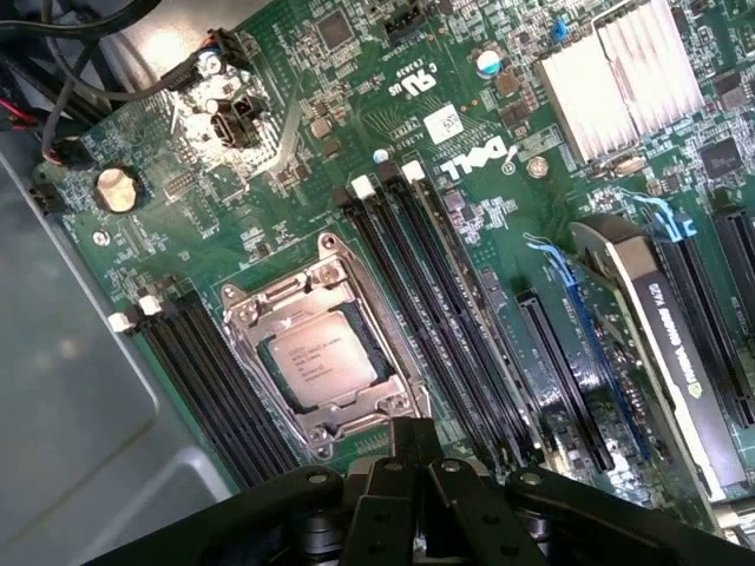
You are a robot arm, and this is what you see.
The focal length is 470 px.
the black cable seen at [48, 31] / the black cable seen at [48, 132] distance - 4.4 cm
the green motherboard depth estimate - 20.4 cm
